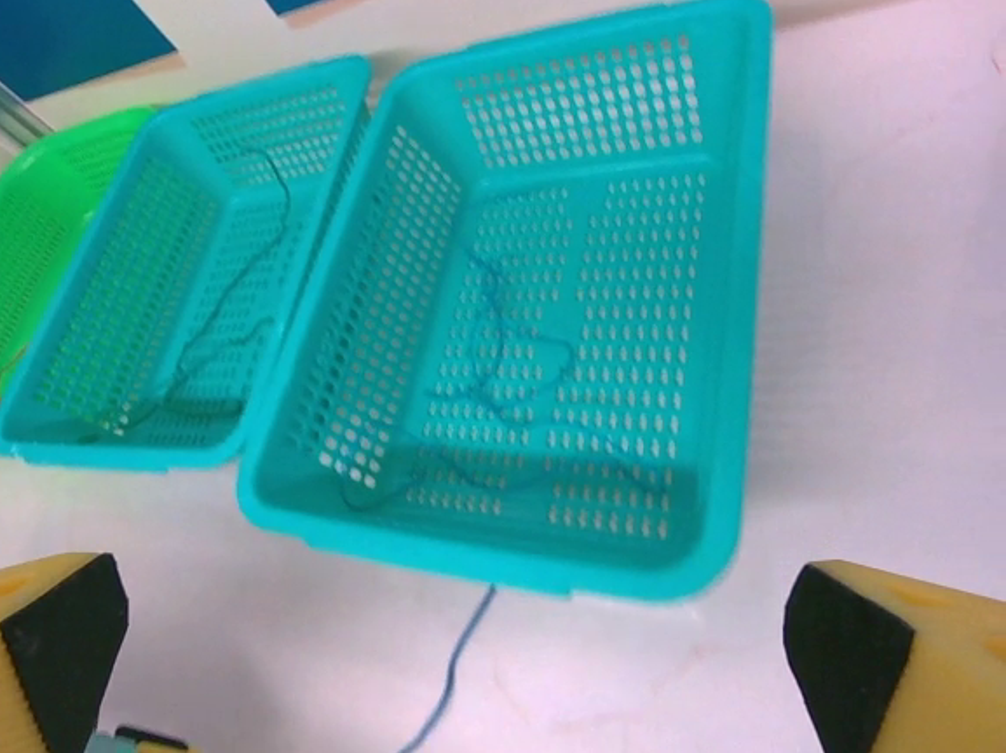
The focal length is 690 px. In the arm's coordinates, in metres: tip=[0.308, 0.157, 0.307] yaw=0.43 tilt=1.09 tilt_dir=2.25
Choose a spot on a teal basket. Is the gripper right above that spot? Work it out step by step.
Teal basket: pixel (508, 401)
Where the gripper would land: (714, 723)
Gap right in the image ≈ -0.093 m
Gap up in the image ≈ 0.188 m
Image right, in the arm's axes = (cos(yaw), sin(yaw)) = (cos(0.43), sin(0.43)) = (0.909, 0.417)
Image up, in the arm's axes = (-sin(yaw), cos(yaw)) = (-0.417, 0.909)
Move = gap right * image right + gap up * image up = -0.093 * (0.909, 0.417) + 0.188 * (-0.417, 0.909) = (-0.163, 0.132) m
New position = tip + move = (0.308, 0.157) + (-0.163, 0.132) = (0.145, 0.289) m
Distance to move = sqrt((-0.163)^2 + 0.132^2) = 0.210 m
Lined up (within 0.02 m)? 0.210 >= 0.02, so no
